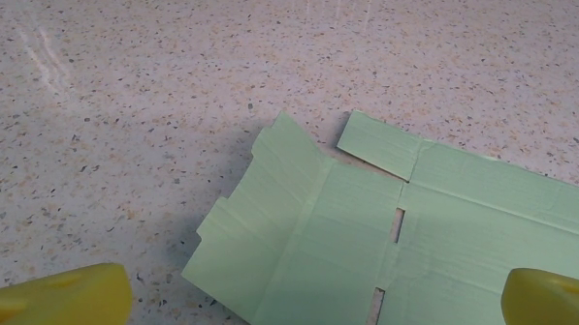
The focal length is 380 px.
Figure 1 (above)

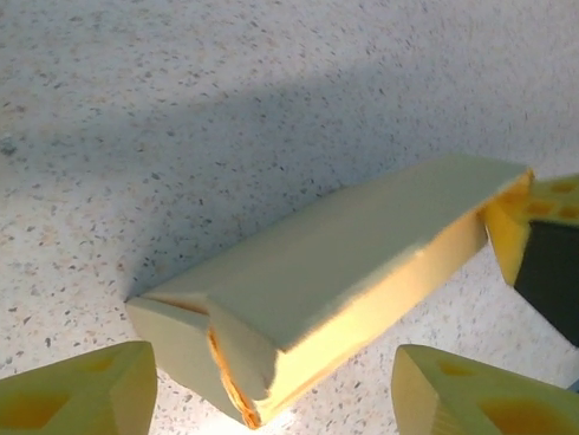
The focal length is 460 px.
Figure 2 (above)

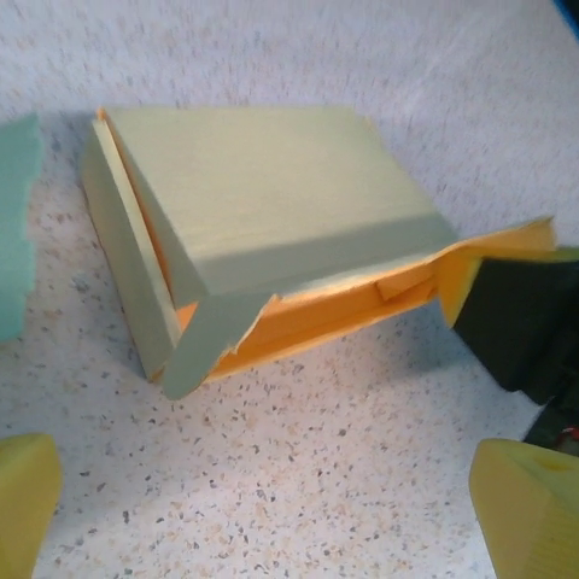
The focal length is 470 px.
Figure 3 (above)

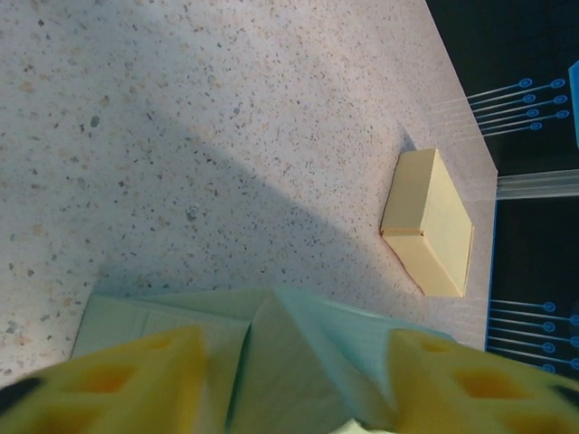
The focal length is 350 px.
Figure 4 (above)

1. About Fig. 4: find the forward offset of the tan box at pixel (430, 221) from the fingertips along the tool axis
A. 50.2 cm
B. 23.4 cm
B.
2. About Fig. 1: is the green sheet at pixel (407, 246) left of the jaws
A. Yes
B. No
B.
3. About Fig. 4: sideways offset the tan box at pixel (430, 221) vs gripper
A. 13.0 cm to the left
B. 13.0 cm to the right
B.
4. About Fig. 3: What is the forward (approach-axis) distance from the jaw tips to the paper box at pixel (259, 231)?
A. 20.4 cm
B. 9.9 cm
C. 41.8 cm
B.
